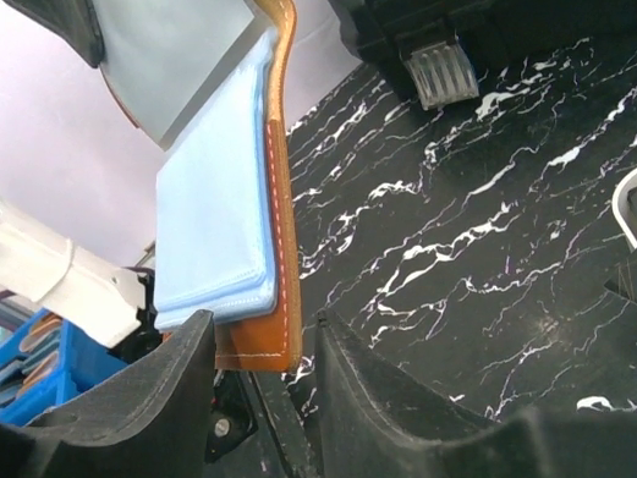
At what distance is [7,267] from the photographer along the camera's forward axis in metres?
0.413

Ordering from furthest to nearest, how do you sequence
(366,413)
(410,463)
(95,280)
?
(95,280)
(366,413)
(410,463)

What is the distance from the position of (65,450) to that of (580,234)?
1.548 ft

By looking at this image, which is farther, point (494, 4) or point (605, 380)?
point (494, 4)

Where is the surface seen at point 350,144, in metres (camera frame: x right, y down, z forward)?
(0.039, -0.123, 0.704)

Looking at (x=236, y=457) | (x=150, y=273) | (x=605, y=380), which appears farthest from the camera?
(x=150, y=273)

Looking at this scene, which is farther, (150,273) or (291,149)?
(291,149)

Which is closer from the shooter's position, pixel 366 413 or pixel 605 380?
pixel 366 413

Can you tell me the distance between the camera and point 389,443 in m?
0.071

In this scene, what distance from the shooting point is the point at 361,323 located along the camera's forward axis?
0.529 meters

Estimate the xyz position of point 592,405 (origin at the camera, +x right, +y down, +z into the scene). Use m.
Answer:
(0.189, 0.116, 0.382)

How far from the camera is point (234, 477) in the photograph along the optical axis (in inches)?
20.08

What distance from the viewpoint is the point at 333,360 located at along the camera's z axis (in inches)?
4.68

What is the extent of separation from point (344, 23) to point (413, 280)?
0.993 ft

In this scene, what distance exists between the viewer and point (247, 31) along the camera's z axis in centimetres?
17.0

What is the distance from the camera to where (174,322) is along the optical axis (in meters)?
0.167

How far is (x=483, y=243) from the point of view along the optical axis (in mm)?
502

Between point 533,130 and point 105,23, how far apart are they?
45.7cm

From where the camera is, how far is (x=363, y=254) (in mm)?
578

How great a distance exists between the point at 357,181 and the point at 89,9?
1.577 ft

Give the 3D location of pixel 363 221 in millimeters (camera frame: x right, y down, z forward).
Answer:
(49, -19, 607)

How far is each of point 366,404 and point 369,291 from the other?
0.462 m

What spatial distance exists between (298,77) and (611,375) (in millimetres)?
568
